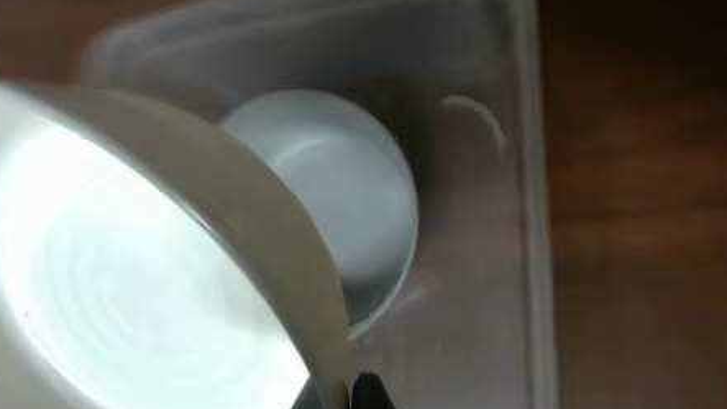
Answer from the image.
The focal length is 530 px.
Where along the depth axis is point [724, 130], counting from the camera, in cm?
around 23.2 centimeters
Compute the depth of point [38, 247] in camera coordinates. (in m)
around 0.143 meters
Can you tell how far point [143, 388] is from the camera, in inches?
around 5.9 inches
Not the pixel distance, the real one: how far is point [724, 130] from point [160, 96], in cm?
around 30.2 centimeters
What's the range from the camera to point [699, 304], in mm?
around 230 millimeters
